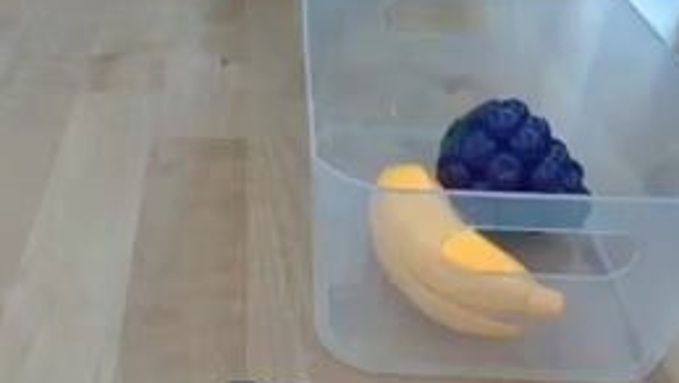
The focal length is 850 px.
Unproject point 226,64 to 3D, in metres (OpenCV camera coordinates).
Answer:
(-0.068, -0.075, 0.508)

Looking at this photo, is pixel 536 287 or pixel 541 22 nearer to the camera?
pixel 536 287

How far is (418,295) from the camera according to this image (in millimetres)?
278

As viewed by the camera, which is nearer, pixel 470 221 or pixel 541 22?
pixel 470 221

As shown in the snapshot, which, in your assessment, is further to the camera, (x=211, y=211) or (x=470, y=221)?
(x=211, y=211)

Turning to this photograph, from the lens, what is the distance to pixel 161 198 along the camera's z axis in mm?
384

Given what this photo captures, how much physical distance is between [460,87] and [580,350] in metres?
0.19

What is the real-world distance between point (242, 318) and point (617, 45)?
20.7 centimetres

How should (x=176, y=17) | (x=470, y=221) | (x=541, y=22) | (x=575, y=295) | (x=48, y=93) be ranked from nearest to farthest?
(x=470, y=221), (x=575, y=295), (x=541, y=22), (x=48, y=93), (x=176, y=17)

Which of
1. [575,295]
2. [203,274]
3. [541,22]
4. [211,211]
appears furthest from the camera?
[541,22]

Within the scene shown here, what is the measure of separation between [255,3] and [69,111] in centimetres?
18.5

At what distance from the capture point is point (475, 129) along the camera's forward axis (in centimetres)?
35.8

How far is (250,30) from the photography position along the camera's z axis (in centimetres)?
55.2

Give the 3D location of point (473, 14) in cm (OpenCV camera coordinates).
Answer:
(6.0, -8.2, 42.6)

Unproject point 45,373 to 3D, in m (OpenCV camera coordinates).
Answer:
(-0.103, 0.064, 0.283)

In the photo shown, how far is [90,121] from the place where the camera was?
439 mm

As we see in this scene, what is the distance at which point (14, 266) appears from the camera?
13.05 inches

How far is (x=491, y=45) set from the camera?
43.9 centimetres

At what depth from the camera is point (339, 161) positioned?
0.42 metres

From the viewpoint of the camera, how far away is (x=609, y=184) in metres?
0.40

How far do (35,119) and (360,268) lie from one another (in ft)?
0.78

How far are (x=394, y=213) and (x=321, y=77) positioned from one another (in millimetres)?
192

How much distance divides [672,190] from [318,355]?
0.471 feet
